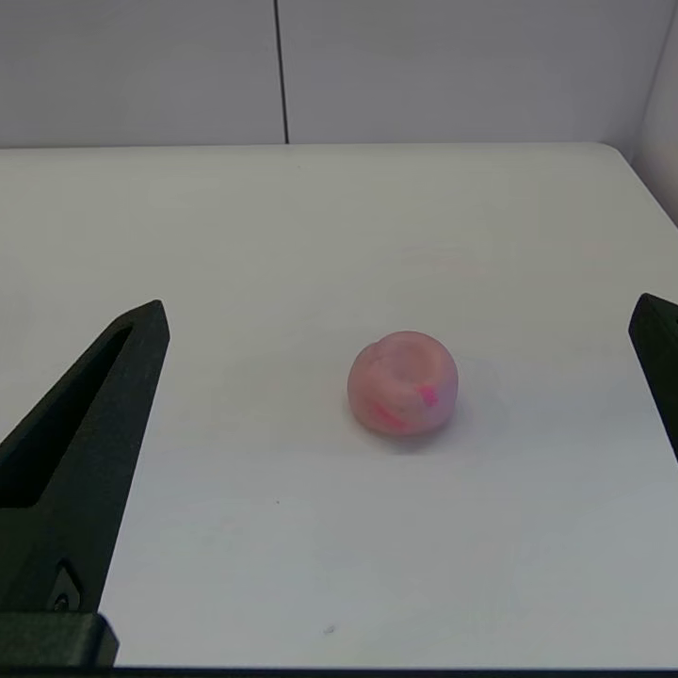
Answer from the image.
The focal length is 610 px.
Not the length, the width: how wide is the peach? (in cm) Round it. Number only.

6

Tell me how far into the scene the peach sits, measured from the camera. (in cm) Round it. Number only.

34

